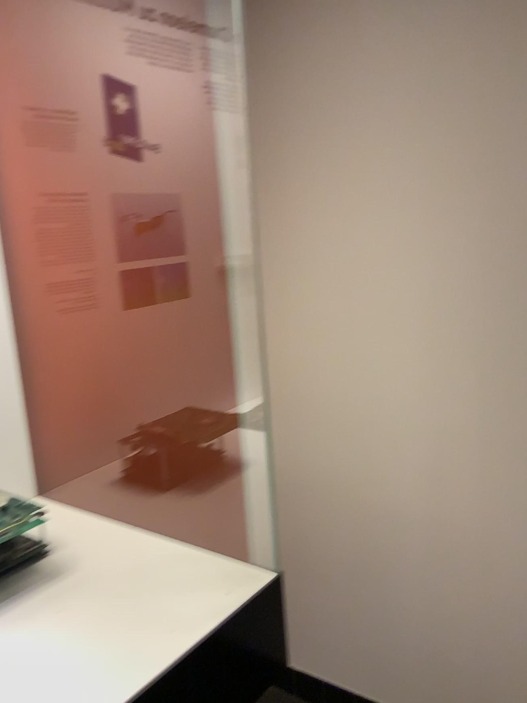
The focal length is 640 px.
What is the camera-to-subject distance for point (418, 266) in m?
1.44

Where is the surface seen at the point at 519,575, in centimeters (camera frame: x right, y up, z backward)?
(58, -51, -144)

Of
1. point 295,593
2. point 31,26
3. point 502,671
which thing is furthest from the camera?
point 295,593

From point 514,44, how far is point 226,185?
24.6 inches

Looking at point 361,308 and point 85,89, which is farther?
point 361,308

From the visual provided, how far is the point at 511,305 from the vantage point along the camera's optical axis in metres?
1.33

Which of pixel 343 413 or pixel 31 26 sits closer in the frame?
pixel 31 26

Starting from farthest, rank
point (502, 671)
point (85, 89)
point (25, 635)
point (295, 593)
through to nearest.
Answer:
point (295, 593) → point (502, 671) → point (85, 89) → point (25, 635)

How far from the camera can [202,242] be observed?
1.64m

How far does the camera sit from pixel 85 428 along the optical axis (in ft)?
4.52

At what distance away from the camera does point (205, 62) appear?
61.3 inches

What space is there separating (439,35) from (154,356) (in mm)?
963

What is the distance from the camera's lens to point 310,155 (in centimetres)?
154

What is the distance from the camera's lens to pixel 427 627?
162 centimetres

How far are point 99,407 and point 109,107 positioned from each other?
0.65 meters

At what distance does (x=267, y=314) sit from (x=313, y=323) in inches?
4.9

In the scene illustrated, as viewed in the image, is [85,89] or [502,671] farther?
[502,671]

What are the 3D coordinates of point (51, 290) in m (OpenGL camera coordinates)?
(-0.42, 0.12, -1.28)

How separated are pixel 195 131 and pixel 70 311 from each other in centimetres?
60

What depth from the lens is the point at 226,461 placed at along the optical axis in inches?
54.5

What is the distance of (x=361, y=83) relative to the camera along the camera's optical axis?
142cm

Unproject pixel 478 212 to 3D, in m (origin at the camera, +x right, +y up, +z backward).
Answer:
(0.45, 0.29, -1.33)

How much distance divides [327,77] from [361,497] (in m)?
1.04
